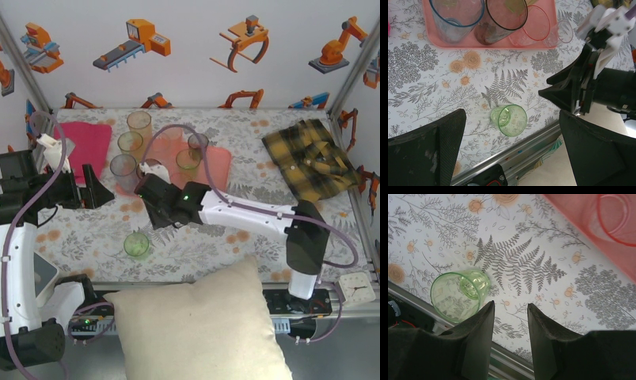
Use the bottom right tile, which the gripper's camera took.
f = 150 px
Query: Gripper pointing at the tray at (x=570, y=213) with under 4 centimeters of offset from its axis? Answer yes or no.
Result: no
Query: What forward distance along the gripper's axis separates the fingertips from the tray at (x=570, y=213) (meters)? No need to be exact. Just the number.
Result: 0.15
